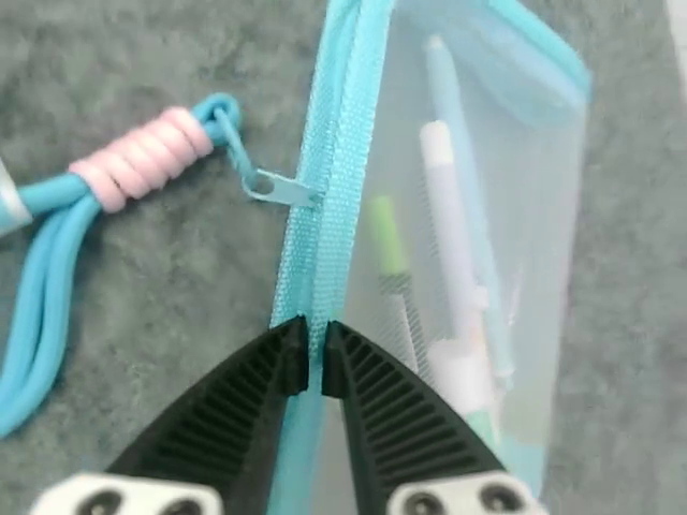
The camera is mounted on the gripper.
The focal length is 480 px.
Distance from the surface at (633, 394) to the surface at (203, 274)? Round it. 25 cm.
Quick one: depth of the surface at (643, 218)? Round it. 28 cm.
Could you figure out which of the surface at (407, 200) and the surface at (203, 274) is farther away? The surface at (407, 200).
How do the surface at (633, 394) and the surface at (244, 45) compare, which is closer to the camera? The surface at (244, 45).
